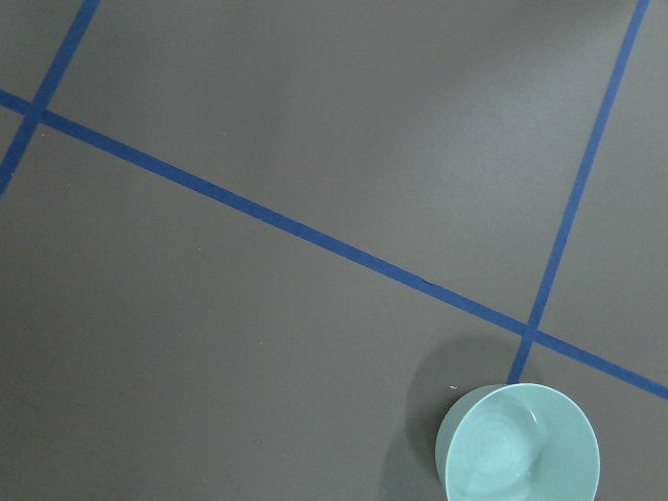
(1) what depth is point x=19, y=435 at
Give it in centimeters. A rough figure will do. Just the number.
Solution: 32
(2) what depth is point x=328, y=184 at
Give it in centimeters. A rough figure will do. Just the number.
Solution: 37
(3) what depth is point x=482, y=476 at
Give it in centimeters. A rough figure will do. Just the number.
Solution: 37
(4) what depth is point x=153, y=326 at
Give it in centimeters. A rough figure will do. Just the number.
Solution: 34
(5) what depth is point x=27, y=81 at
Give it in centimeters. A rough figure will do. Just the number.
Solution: 33
